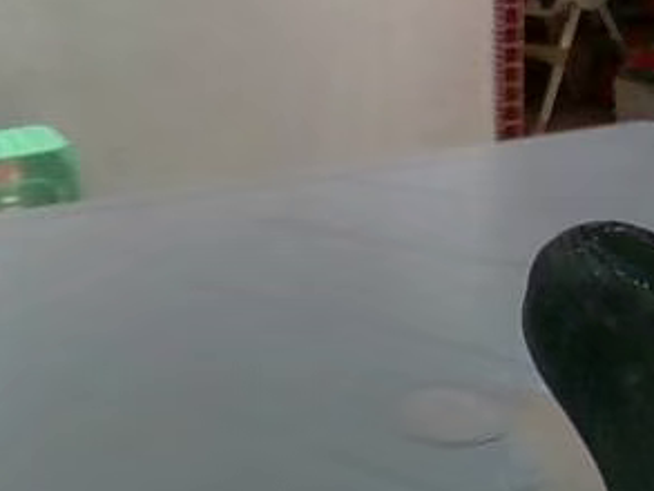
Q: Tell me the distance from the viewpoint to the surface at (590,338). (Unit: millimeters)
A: 97 millimeters
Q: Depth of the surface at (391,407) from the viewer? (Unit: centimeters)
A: 39.7 centimeters
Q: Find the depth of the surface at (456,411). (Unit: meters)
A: 0.391 meters
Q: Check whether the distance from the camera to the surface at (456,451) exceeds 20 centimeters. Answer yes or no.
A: yes
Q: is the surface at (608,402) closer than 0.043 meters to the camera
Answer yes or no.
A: no
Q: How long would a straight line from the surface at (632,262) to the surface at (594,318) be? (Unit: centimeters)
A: 0.7 centimeters
